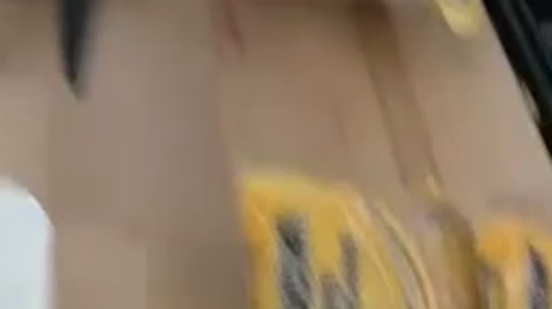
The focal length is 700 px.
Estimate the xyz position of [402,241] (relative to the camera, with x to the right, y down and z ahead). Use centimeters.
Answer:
(5.5, 3.9, 30.7)

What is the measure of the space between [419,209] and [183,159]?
12.9cm

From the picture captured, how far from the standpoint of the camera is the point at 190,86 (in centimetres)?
41.0

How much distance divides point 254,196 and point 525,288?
12.2 centimetres

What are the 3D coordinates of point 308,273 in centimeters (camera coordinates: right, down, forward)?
(1.3, 5.2, 29.9)

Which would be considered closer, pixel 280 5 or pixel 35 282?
pixel 35 282

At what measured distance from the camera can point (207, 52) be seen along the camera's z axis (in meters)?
0.43

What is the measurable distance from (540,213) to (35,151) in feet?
0.90

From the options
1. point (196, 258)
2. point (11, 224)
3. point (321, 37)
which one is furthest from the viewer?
point (321, 37)

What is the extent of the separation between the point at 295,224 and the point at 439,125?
0.483ft

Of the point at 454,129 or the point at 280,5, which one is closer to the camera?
the point at 454,129

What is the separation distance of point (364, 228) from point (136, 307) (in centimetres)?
11.2

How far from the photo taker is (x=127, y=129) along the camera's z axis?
384mm

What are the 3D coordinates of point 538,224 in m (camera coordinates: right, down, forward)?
(0.140, 0.038, 0.384)

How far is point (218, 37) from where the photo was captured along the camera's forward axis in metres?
0.44

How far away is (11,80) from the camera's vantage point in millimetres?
394

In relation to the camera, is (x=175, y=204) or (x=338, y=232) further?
(x=175, y=204)

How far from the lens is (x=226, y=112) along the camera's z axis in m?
0.40

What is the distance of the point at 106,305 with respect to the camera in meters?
0.32

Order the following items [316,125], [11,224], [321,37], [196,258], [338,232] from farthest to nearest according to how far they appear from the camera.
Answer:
[321,37] → [316,125] → [196,258] → [338,232] → [11,224]

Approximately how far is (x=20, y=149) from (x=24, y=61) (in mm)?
65

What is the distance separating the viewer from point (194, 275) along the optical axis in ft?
1.09

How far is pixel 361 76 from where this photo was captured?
0.43 metres
